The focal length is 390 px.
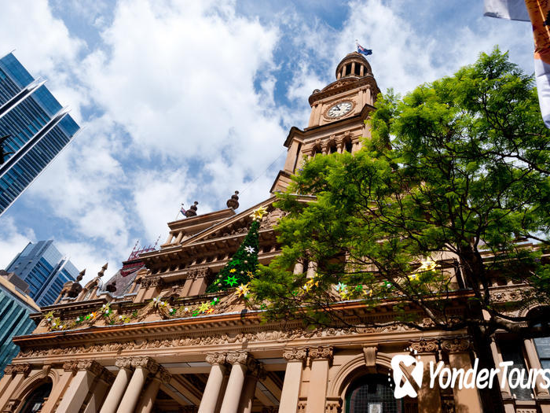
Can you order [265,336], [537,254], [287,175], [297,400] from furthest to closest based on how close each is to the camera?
[287,175], [265,336], [297,400], [537,254]

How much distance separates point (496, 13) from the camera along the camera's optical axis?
7.60 meters

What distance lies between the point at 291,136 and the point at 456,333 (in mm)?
28598

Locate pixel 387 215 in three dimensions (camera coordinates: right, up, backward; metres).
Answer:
(3.52, -0.29, -12.30)

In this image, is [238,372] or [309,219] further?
[238,372]

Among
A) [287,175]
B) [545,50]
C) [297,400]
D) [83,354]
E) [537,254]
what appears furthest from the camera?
[287,175]

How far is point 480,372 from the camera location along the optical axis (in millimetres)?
11344

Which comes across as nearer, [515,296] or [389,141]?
[389,141]

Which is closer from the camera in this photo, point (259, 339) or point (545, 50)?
point (545, 50)

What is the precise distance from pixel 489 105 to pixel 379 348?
9641 millimetres

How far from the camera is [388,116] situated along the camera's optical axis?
1223cm

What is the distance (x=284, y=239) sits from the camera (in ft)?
45.8

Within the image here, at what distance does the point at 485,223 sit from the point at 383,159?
3365 mm

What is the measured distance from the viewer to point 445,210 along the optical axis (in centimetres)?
1186

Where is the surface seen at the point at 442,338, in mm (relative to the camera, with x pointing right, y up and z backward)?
(5998, -4718, -14078)

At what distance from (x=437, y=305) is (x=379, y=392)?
434 cm

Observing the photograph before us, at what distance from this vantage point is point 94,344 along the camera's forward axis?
72.1 ft

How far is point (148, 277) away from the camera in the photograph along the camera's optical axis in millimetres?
29579

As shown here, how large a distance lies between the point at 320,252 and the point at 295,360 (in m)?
5.60

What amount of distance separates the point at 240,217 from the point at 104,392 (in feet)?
44.1

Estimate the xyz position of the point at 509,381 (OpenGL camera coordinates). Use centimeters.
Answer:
(850, -632, -1427)

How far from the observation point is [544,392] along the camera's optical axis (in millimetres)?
13484

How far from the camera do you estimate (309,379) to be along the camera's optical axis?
15.1 m
